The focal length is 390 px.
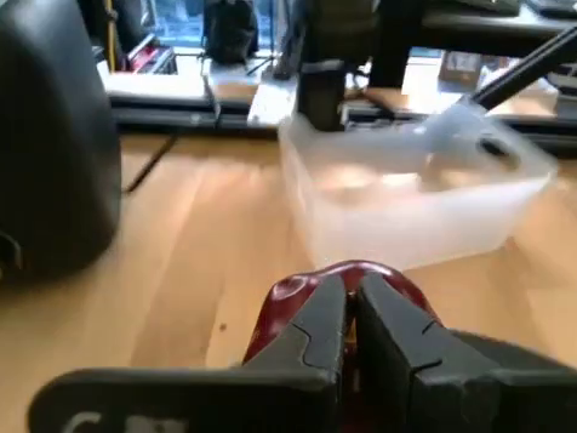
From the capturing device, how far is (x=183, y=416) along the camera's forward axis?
0.123 ft

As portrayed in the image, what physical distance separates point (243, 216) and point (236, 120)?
0.509 feet

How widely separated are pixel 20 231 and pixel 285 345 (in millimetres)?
253

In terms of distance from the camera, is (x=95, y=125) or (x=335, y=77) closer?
(x=95, y=125)

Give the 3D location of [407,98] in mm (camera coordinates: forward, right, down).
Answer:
(560, 173, -170)

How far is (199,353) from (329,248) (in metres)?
0.116

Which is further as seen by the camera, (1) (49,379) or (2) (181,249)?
(2) (181,249)

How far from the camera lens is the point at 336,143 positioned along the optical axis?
41.6cm

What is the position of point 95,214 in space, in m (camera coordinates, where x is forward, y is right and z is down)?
(0.284, -0.136, -0.002)

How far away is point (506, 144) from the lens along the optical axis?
339mm

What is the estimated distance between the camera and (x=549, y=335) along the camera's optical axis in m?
0.266

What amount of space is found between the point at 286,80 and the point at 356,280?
506 millimetres

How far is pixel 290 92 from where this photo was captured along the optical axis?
52.6 centimetres

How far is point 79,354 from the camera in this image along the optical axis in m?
0.256

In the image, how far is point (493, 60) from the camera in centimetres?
71.2

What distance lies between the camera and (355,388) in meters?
0.088

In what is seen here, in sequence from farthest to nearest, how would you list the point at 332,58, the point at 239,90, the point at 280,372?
1. the point at 239,90
2. the point at 332,58
3. the point at 280,372

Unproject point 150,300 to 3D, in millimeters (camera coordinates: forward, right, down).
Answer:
(289, -99, 61)

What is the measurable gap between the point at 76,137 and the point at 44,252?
8.1 centimetres

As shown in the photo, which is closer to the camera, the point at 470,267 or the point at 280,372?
the point at 280,372

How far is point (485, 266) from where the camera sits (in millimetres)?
317

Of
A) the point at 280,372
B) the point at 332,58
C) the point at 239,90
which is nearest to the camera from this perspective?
the point at 280,372

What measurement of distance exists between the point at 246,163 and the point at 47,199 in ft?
0.697
